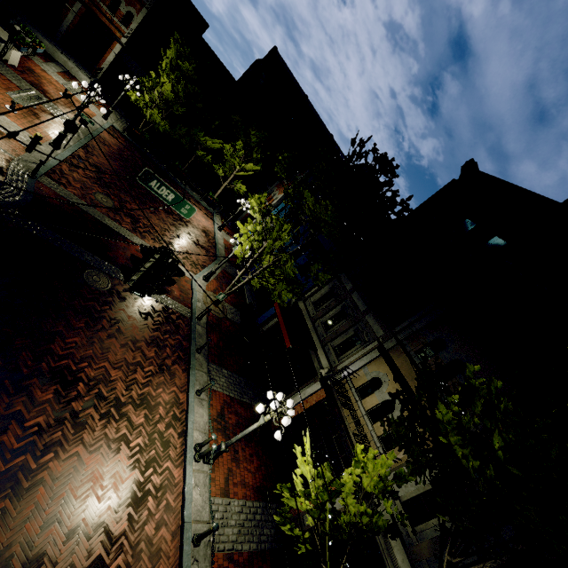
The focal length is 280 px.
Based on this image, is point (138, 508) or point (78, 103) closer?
point (138, 508)

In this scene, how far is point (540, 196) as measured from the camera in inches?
413

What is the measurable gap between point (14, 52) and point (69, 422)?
19476 millimetres

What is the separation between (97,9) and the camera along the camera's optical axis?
19.9 m

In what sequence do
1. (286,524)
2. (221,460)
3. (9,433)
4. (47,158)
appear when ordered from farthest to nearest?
(47,158) > (221,460) > (9,433) > (286,524)

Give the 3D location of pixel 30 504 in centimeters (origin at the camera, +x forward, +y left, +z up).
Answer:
(564, 504, -438)

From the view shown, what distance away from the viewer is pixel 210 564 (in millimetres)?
7355

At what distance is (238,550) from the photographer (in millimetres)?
8148

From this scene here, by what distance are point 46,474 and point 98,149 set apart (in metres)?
17.4

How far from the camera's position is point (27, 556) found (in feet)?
17.0

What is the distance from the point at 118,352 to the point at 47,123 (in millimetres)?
13195

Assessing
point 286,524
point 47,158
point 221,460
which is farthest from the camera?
point 47,158

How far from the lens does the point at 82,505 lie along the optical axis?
624cm

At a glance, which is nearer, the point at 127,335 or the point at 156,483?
the point at 156,483

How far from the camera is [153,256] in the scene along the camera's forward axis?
16.9 ft

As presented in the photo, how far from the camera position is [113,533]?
6.35 m

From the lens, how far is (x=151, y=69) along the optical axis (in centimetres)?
2539

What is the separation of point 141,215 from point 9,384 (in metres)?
11.5

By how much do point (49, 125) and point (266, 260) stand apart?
508 inches

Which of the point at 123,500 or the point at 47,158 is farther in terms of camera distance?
the point at 47,158

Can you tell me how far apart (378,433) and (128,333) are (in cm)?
970

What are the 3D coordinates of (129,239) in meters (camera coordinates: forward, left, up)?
(13.73, 7.49, 2.17)

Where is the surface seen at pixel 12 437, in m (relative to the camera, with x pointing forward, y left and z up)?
(6.05, 5.78, -3.28)
